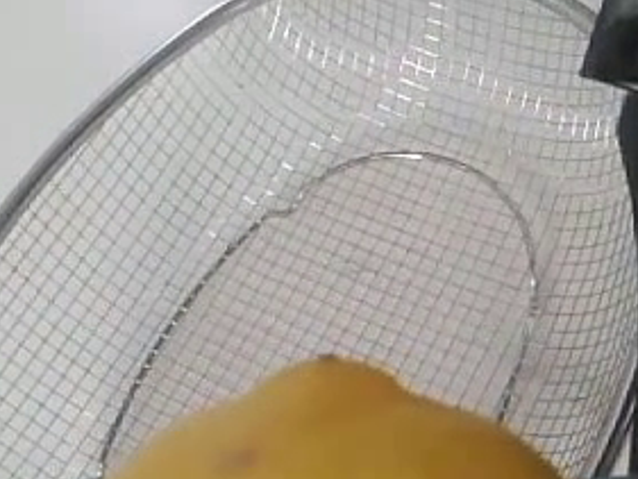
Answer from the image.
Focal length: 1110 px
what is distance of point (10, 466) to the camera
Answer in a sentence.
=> Measured from the camera, point (10, 466) is 0.379 m away.
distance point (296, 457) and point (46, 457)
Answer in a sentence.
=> The 3D distance between point (296, 457) and point (46, 457) comes to 0.317 m.
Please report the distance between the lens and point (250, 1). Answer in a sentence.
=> The camera depth at point (250, 1) is 0.418 m.
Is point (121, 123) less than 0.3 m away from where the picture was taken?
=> no
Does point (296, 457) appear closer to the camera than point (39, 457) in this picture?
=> yes
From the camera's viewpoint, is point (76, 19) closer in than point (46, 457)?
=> no
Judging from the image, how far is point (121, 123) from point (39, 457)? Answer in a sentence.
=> A straight line from point (121, 123) to point (39, 457) would be 0.123 m long.
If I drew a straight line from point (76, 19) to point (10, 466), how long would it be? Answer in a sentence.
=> From point (76, 19) to point (10, 466) it is 0.230 m.
